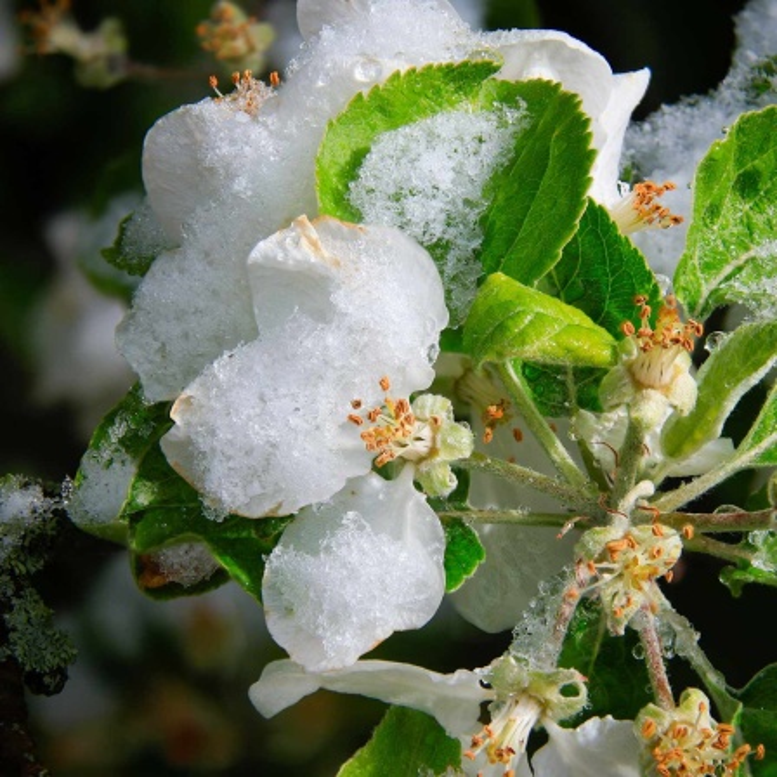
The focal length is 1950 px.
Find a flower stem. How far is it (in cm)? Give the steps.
Position in the image: (533, 481)
Opposite edges: (463, 458), (600, 510)
Size in the image = sqrt((600 - 463)**2 + (510 - 458)**2) = 147 px
Physical size ~ 1.3 cm
Depth = focal length * physical size / size in the image = 1950 * 1.3 / 147 = 17.2 cm
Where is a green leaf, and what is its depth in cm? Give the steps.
Position in the image: (536, 181)
Opposite edges: (521, 281), (550, 84)
Size in the image = sqrt((550 - 521)**2 + (281 - 84)**2) = 199 px
Physical size ~ 1.7 cm
Depth = focal length * physical size / size in the image = 1950 * 1.7 / 199 = 16.7 cm
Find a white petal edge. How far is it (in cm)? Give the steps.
Position in the image: (377, 685)
Opposite edges: (255, 682), (488, 698)
Size in the image = sqrt((488 - 255)**2 + (698 - 682)**2) = 234 px
Physical size ~ 2.0 cm
Depth = focal length * physical size / size in the image = 1950 * 2.0 / 234 = 16.7 cm
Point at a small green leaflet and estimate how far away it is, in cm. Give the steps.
Position in the image: (599, 297)
Opposite edges: (557, 417), (614, 222)
Size in the image = sqrt((614 - 557)**2 + (417 - 222)**2) = 203 px
Physical size ~ 1.8 cm
Depth = focal length * physical size / size in the image = 1950 * 1.8 / 203 = 17.3 cm
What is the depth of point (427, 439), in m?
0.167
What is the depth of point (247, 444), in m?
0.162
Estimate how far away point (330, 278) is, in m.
0.160
